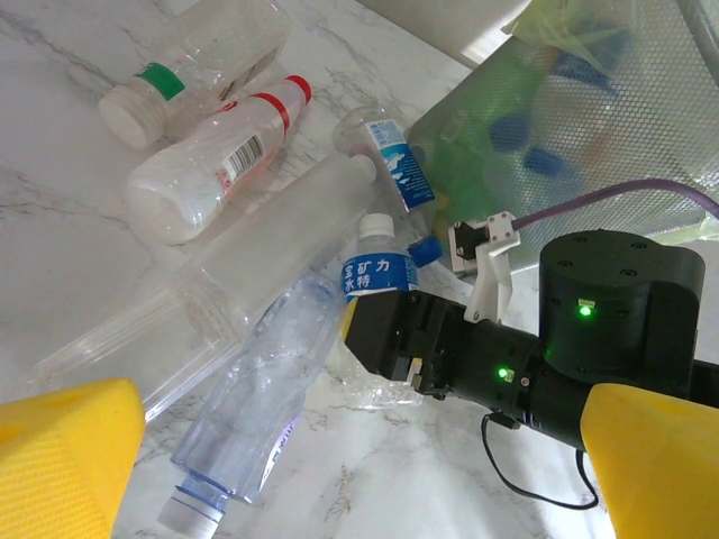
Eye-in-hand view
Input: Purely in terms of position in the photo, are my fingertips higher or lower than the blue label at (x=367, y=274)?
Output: Lower.
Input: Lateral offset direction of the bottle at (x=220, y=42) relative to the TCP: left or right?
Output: Left!
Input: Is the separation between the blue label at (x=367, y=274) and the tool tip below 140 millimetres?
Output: nope
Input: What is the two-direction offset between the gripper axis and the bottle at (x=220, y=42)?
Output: 0.111 metres left, 0.058 metres up.
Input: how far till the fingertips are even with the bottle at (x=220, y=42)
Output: 0.305 metres forward.
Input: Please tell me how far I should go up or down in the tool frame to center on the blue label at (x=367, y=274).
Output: 0.104 metres down.
